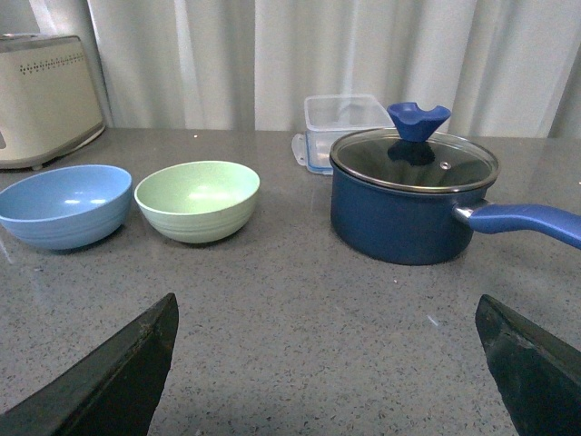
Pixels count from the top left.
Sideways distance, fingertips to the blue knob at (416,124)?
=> I need to move sideways to line up with the blue knob at (416,124), and the move is 0.109 meters right.
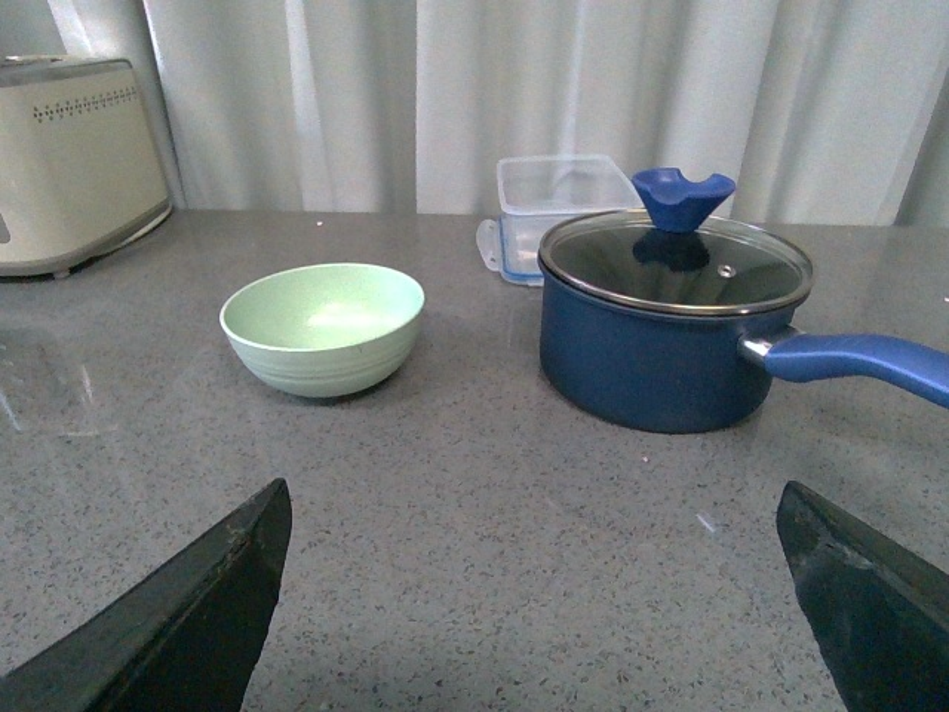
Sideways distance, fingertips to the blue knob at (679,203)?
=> I need to move sideways to line up with the blue knob at (679,203), and the move is 0.109 meters right.
